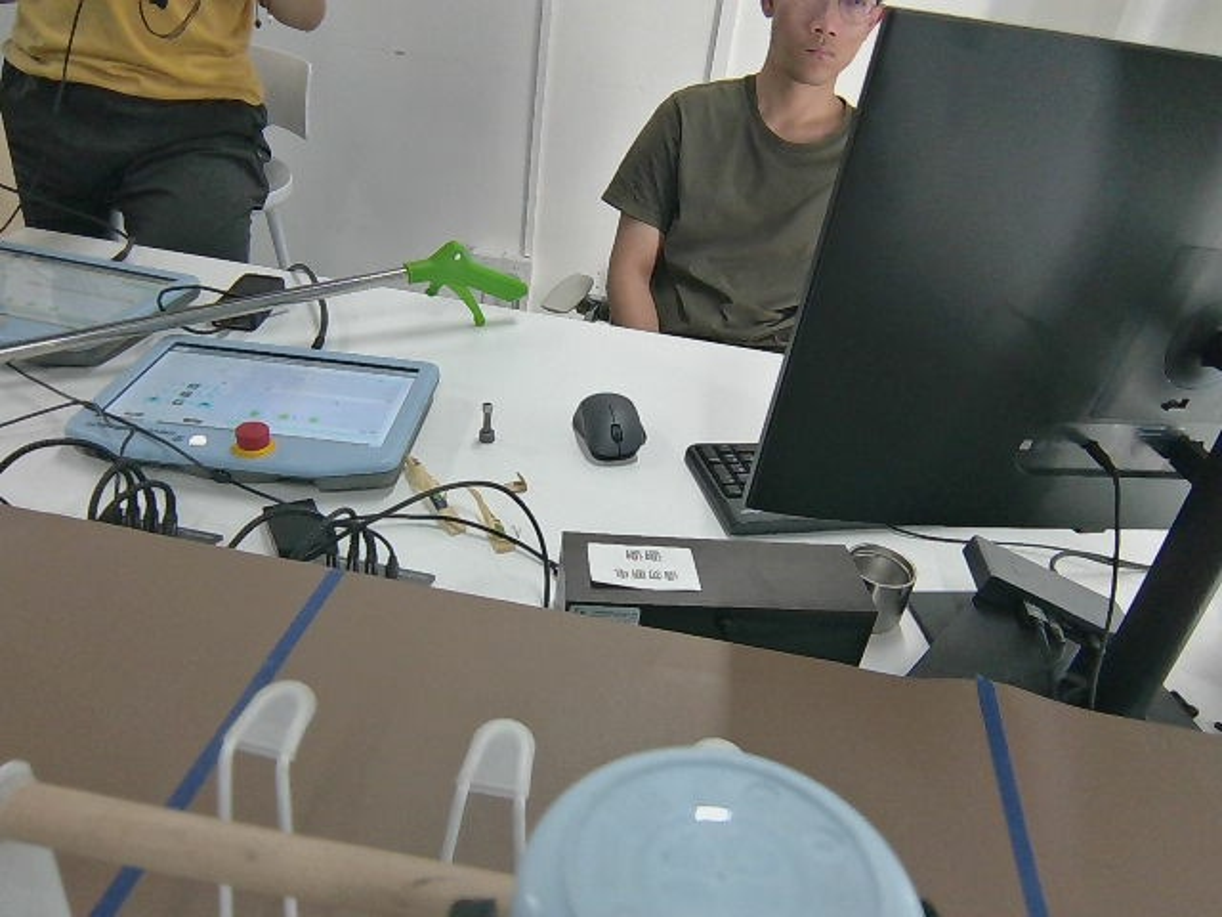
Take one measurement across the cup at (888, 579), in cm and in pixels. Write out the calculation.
Physical size ≈ 6.2 cm
Opposite edges: (878, 545), (899, 617)
Size in the image = √((899 − 878)² + (617 − 545)²) = 75 px
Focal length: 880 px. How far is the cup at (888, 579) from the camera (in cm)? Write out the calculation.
Distance = focal length × physical size / size in the image = 880 × 6.2 / 75 = 72.7 cm
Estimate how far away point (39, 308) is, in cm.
97.0
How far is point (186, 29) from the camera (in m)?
1.405
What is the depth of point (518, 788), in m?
0.251
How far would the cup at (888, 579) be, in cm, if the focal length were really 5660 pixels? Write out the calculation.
Distance = focal length × physical size / size in the image = 5660 × 6.2 / 75 = 467.9 cm
